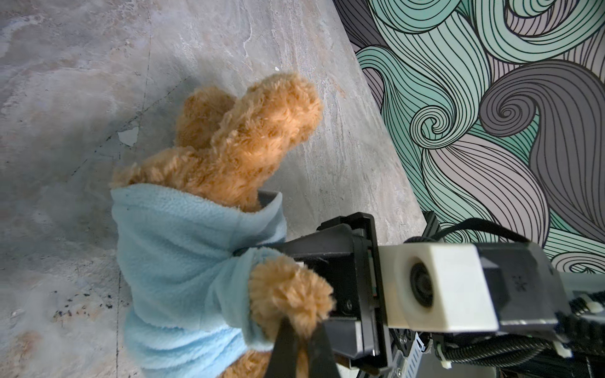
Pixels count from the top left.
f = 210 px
Checking the surface at x=500, y=157 against the surface at x=309, y=283, the farther from the camera turns out to be the surface at x=500, y=157.
Depth-wise, of the surface at x=451, y=69 and the surface at x=167, y=306, the nearer is the surface at x=167, y=306.
From where the picture was taken, the surface at x=481, y=249 is about 85 mm away.
distance from the surface at x=500, y=157 to the surface at x=481, y=249 is roughly 623 mm
